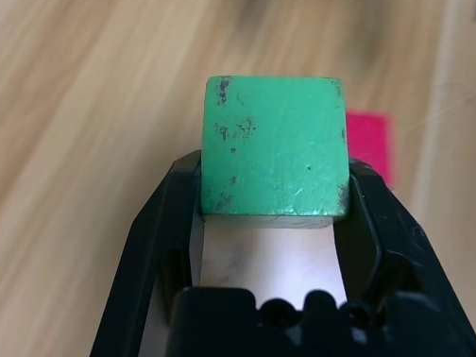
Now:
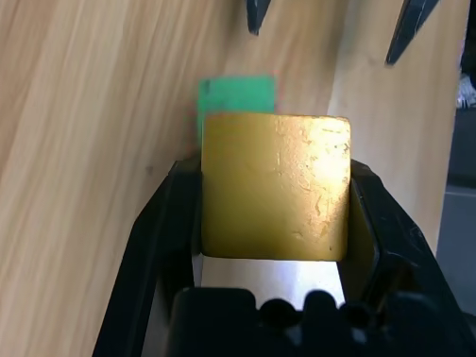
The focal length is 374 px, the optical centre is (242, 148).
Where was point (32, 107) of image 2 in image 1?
[75, 95]
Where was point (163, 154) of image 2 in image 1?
hidden
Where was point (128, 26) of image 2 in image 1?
[201, 26]
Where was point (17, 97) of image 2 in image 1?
[59, 82]
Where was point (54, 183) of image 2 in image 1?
[85, 188]
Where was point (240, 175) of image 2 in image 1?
moved
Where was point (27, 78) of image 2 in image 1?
[76, 64]
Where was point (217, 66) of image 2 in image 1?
hidden
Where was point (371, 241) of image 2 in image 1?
on the gripper
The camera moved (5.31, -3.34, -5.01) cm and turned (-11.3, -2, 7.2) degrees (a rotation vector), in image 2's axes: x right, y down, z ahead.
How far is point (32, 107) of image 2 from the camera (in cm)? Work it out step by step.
Match in image 1: (75, 95)
Lens distortion: small
Without the rotation = (75, 95) rotated by (11.3, 2, -7.2) degrees = (74, 40)
Shift in y = 40 − 107 = -67 px
Pixels from centre = 40 − 148 = -108 px
Depth = (focal length × move down − pixels from centre × move ahead) / shift = (374 × (-3.34) − (-108) × (-5.01)) / (-67) = (-1249.16 − 541.08) / (-67) = -1790.24 / (-67) = 26.7 cm
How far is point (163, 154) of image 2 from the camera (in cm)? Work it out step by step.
Match in image 1: hidden, so can't triangulate
Depth ≈ 26.4 cm
